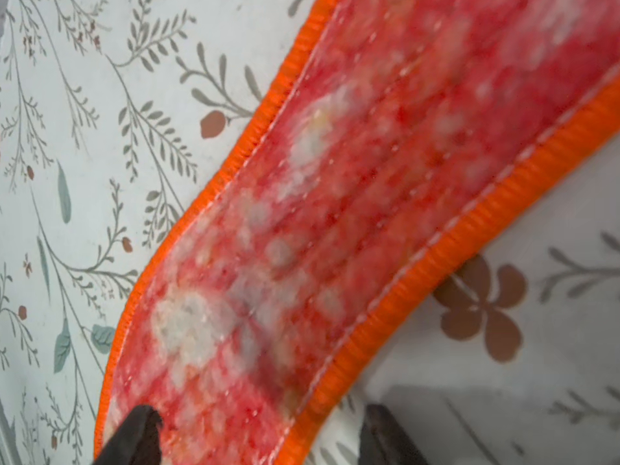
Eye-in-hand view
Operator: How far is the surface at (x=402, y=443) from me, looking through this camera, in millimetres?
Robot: 87
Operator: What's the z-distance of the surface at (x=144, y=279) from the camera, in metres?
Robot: 0.143
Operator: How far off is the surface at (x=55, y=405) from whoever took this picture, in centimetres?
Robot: 20.5
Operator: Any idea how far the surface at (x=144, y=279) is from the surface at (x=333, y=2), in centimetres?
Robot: 10.0
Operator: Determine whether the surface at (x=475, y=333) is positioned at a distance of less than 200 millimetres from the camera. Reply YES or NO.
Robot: YES
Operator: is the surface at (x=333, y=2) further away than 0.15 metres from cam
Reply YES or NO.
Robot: NO
